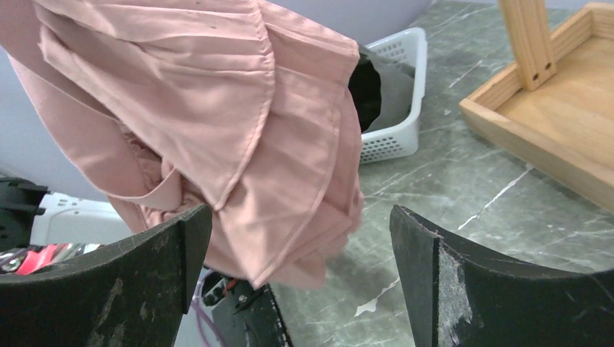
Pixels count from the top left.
- Does the skirt near (217, 130) sit on the left-hand side of the gripper in this picture? Reply YES or NO.
- YES
- Would the gripper still be short of the skirt near (217, 130) after advancing 89 mm in the direction it points? Reply YES or NO.
- NO
